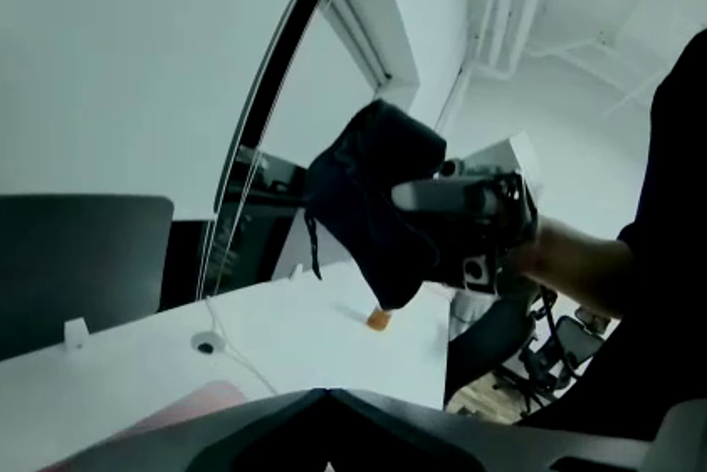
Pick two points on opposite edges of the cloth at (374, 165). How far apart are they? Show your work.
Real size ≈ 13.3 cm
Endpoints: (368, 283), (378, 100)
Size in the image = √((378 − 368)² + (283 − 100)²) = 183 px
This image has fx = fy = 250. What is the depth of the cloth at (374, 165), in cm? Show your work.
Distance from the camera = focal length × real size ÷ size in the image = 250 × 13.3 ÷ 183 = 18.2 cm
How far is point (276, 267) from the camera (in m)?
0.72
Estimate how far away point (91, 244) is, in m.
0.27
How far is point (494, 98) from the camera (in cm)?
197.7
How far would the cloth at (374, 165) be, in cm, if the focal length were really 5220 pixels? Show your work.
Distance from the camera = focal length × real size ÷ size in the image = 5220 × 13.3 ÷ 183 = 379.4 cm
